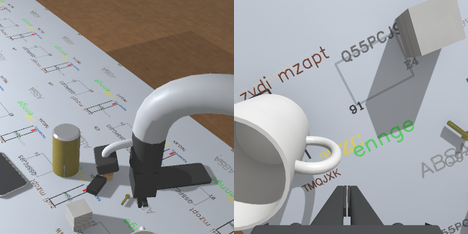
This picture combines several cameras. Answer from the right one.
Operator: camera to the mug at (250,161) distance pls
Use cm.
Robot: 24 centimetres or so.
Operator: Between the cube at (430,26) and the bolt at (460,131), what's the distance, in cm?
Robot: Straight line: 13 centimetres.
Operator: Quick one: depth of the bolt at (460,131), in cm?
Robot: I'd say 25 centimetres.
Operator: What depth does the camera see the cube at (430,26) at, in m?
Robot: Somewhere near 0.19 metres.
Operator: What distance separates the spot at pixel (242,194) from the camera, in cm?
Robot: Looks like 19 centimetres.
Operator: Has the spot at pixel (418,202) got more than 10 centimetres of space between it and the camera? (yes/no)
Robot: Yes
